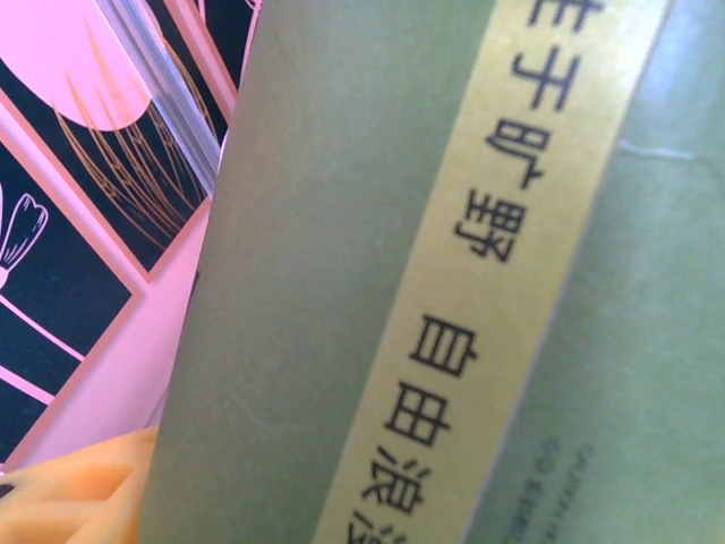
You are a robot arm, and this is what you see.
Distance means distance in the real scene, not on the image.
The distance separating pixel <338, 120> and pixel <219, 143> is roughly 75.7 centimeters.
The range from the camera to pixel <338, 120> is 5.6 centimeters.
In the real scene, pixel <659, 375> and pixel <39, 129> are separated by 62.4 centimeters, point to point.
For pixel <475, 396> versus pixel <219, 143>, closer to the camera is pixel <475, 396>.
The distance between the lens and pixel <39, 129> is 50.0 centimeters.
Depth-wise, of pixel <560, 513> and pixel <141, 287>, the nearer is pixel <560, 513>.
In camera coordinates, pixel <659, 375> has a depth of 5.1 centimeters.
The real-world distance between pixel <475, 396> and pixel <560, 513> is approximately 1.7 centimeters.
